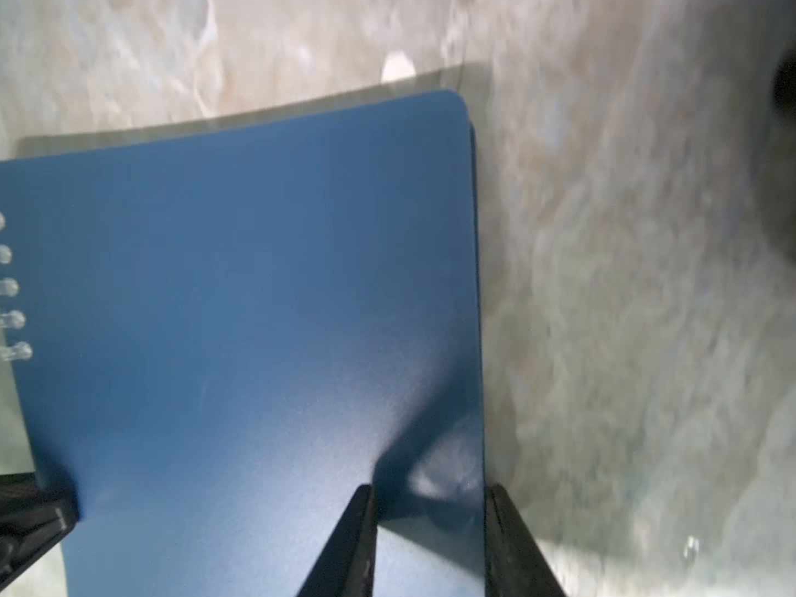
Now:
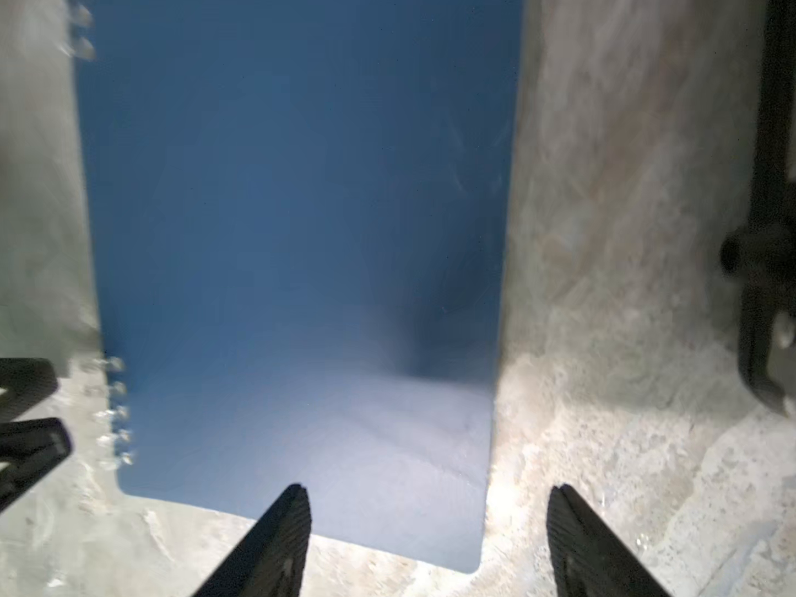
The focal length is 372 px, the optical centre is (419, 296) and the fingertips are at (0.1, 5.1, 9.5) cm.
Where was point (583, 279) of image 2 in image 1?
[576, 186]
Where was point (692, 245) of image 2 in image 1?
[724, 114]
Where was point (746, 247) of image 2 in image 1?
out of view
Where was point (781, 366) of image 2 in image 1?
out of view
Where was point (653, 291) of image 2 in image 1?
[674, 192]
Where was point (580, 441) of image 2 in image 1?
[591, 413]
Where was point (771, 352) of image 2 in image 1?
out of view
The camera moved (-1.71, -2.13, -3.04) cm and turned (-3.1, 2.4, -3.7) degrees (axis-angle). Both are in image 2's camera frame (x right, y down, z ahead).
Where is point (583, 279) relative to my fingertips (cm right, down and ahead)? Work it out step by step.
Same point in image 1: (576, 186)
Lens distortion: small
Corrected for the turn = (576, 186) rotated by (3.1, -2.4, 3.7) degrees = (568, 176)
Parallax in y = 176 − 279 = -103 px
Pixels from centre = 176 − 296 = -120 px
Depth = (focal length × move down − pixels from centre × move ahead) ÷ parallax = (372 × (-2.13) − (-120) × (-3.04)) ÷ (-103) = (-792.36 − 364.8) ÷ (-103) = -1157.16 ÷ (-103) = 11.2 cm
Right of the camera = (x − centre x) × depth ÷ focal length = (583 − 419) × 11.2 ÷ 372 = 4.9 cm
Down from the camera = (y − centre y) × depth ÷ focal length = (279 − 296) × 11.2 ÷ 372 = -0.5 cm
Offset = (right, down, depth) − fingertips = (4.9, -0.5, 11.2) − (0.1, 5.1, 9.5) = (4.8, -5.6, 1.7) cm
Between the fingers? no
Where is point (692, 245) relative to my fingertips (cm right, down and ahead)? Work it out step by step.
Same point in image 1: (724, 114)
Lens distortion: small
Corrected for the turn = (724, 114) rotated by (3.1, -2.4, 3.7) degrees = (718, 115)
Parallax in y = 115 − 245 = -130 px
Pixels from centre = 115 − 296 = -181 px
Depth = (focal length × move down − pixels from centre × move ahead) ÷ parallax = (372 × (-2.13) − (-181) × (-3.04)) ÷ (-130) = (-792.36 − 550.24) ÷ (-130) = -1342.6 ÷ (-130) = 10.3 cm
Right of the camera = (x − centre x) × depth ÷ focal length = (692 − 419) × 10.3 ÷ 372 = 7.6 cm
Down from the camera = (y − centre y) × depth ÷ focal length = (245 − 296) × 10.3 ÷ 372 = -1.4 cm
Offset = (right, down, depth) − fingertips = (7.6, -1.4, 10.3) − (0.1, 5.1, 9.5) = (7.5, -6.5, 0.8) cm
Between the fingers? no
